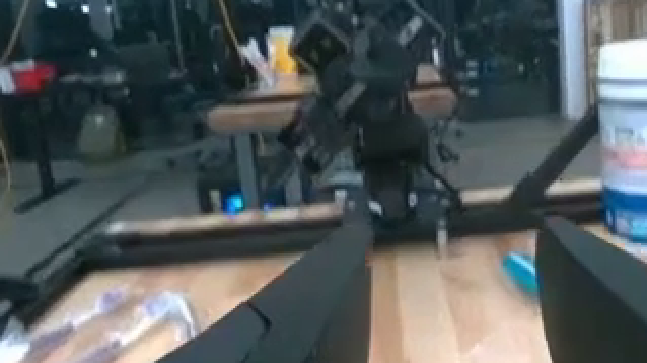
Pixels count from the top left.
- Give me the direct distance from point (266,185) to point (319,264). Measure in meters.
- About 2.13 m
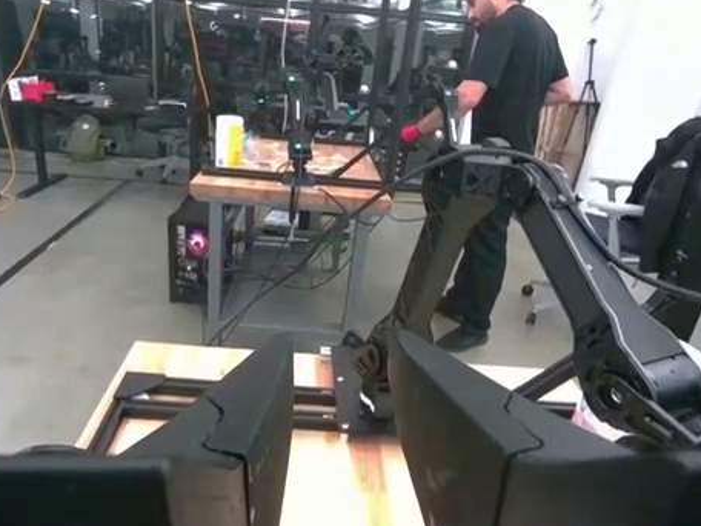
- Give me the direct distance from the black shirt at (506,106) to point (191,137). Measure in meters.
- About 2.81 m
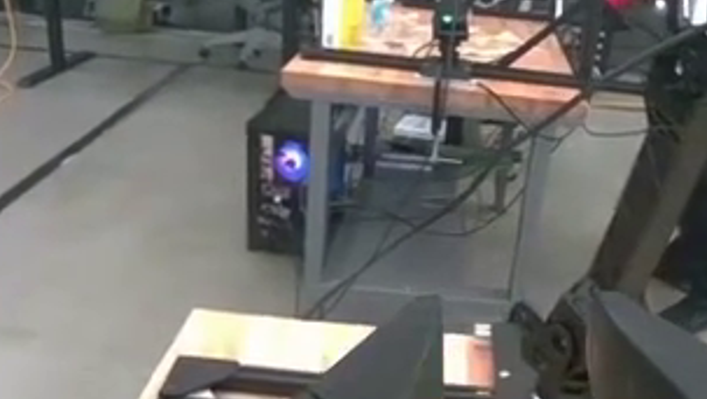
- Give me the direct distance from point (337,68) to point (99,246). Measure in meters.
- About 1.33 m
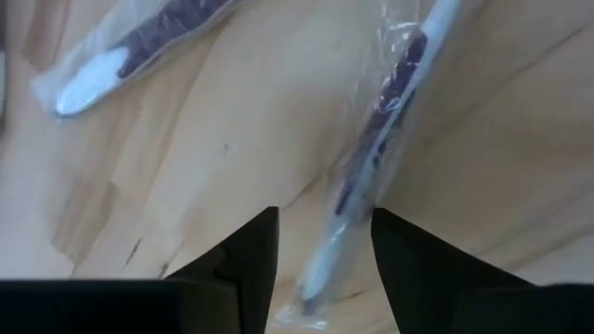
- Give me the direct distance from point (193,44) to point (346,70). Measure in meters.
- About 0.06 m
